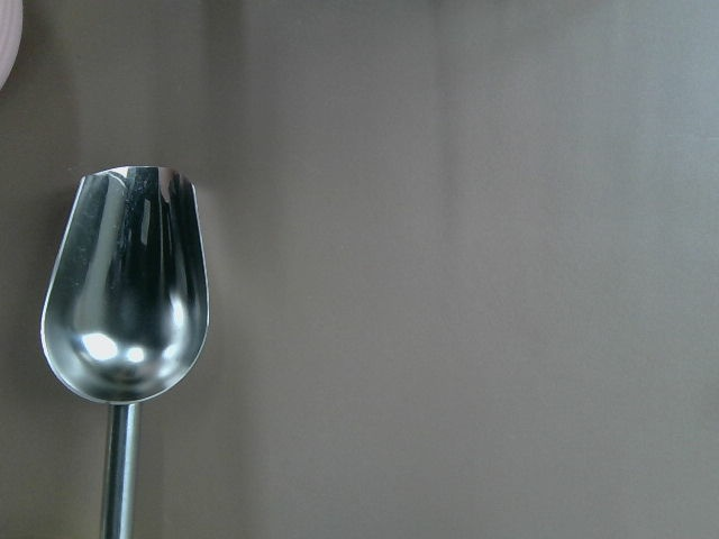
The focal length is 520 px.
**Need depth of the steel scoop near [125, 293] from the camera.**
32.4 cm

**What is the distance between the camera and the spot at pixel [212, 220]?**
35.2 cm

**Give me the depth of the spot at pixel [476, 254].**
36.6 cm

**Guess how far the spot at pixel [384, 156] is from the lens.**
35.7 cm

**How far away from the viewer does the spot at pixel [11, 459] sit?**
35.3 cm

**Say the depth of the spot at pixel [398, 84].**
35.5 cm

**How far from the spot at pixel [212, 220] is the steel scoop near [125, 293]?**
7.3 cm

**In three-dimensional space, how far apart are the spot at pixel [109, 331] and the spot at pixel [384, 156]?**
21.0 cm

